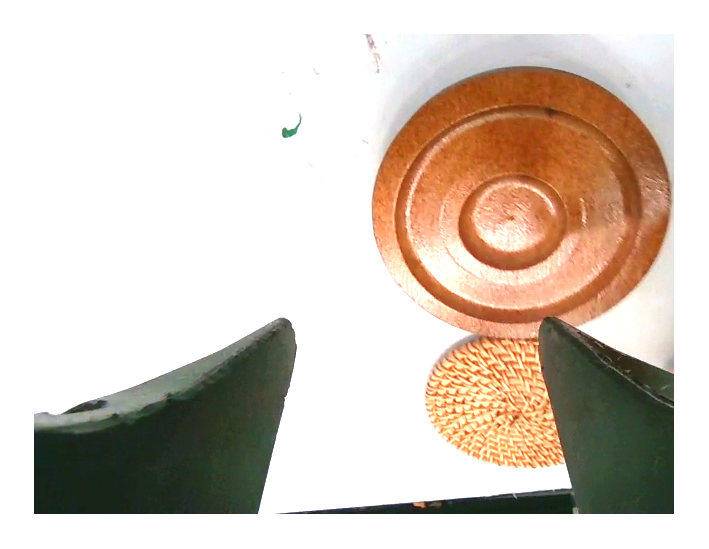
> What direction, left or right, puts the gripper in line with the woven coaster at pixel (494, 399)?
To bring the tool in line with the woven coaster at pixel (494, 399), nudge it right.
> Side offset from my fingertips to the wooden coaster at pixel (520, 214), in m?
The lateral offset of the wooden coaster at pixel (520, 214) from the gripper fingertips is 0.041 m right.
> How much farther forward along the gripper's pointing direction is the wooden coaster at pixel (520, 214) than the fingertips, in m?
Moving straight along its axis, the tool tip reaches the level of the wooden coaster at pixel (520, 214) after 0.044 m.
